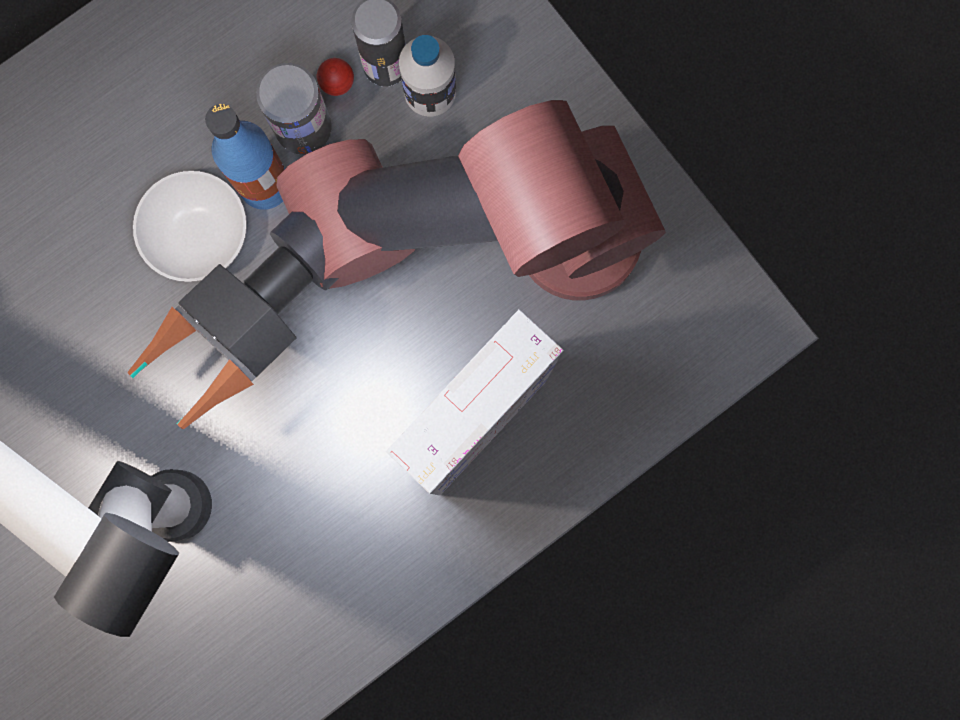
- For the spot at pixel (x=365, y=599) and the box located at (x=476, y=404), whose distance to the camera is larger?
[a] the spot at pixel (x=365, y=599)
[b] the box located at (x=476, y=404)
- [a]
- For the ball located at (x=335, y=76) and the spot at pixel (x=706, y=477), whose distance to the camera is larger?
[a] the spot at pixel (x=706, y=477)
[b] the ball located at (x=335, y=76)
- [a]
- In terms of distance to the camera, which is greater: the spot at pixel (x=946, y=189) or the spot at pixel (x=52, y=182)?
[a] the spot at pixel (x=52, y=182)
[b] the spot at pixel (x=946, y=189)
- [b]
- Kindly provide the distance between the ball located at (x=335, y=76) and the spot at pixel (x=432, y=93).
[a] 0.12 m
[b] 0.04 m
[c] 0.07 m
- [a]
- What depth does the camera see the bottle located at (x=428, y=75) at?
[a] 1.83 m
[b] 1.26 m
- [b]
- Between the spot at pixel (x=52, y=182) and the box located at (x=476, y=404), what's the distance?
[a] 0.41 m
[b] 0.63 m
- [b]
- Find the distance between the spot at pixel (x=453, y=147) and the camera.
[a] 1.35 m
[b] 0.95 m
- [a]
